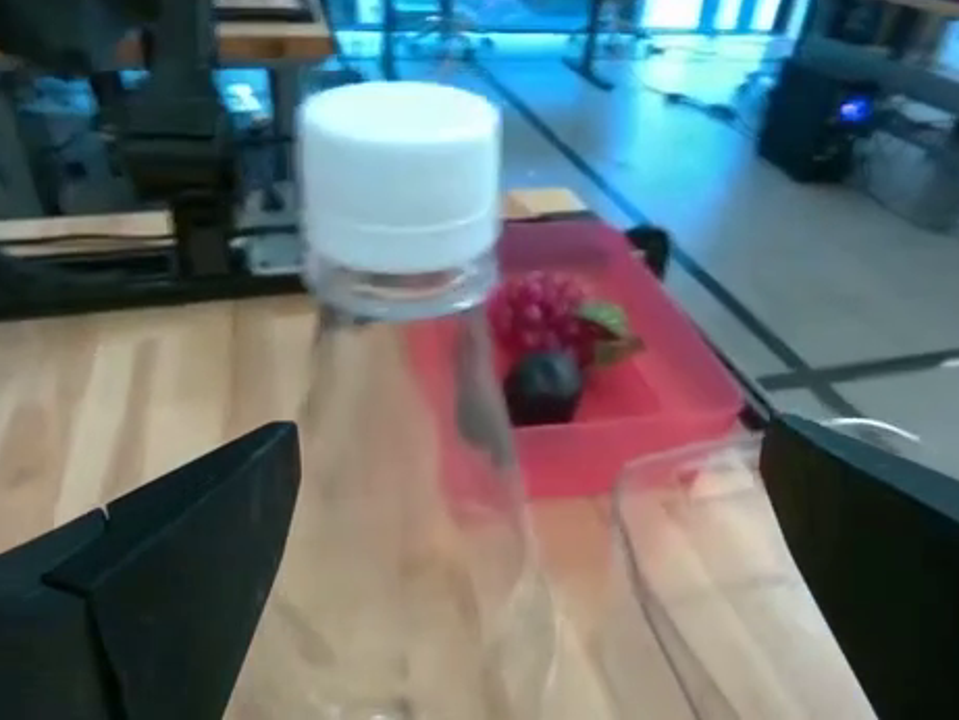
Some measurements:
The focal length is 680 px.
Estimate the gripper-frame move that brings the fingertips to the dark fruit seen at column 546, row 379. Right 2.9 cm / down 12.3 cm / forward 30.7 cm.
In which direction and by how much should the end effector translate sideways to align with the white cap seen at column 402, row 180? Left 2.1 cm.
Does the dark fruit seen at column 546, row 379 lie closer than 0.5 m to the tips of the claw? Yes.
